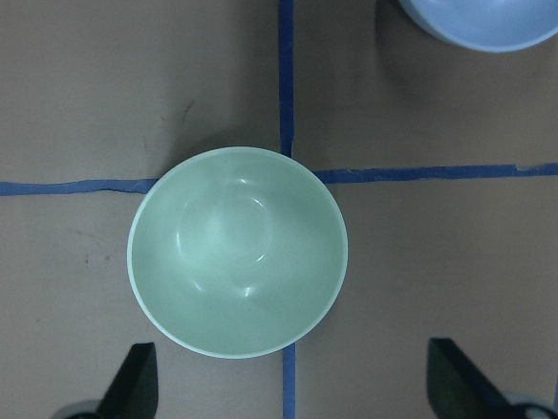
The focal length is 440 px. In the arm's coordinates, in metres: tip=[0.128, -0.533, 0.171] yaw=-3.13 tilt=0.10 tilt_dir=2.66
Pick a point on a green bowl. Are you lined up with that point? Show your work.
Green bowl: pixel (238, 244)
Spot straight below the gripper: (253, 235)
Gap right in the image: about -0.011 m
Gap up in the image: about -0.007 m
Image right, in the arm's axes = (cos(yaw), sin(yaw)) = (cos(-3.13), sin(-3.13)) = (-1.000, -0.012)
Image up, in the arm's axes = (-sin(yaw), cos(yaw)) = (0.012, -1.000)
Move = gap right * image right + gap up * image up = -0.011 * (-1.000, -0.012) + (-0.007) * (0.012, -1.000) = (0.011, 0.007) m
Target = tip + move = (0.128, -0.533) + (0.011, 0.007) = (0.139, -0.526) m
Distance to move = sqrt(0.011^2 + 0.007^2) = 0.013 m
Lined up (within 0.02 m)? 0.013 < 0.02, so yes
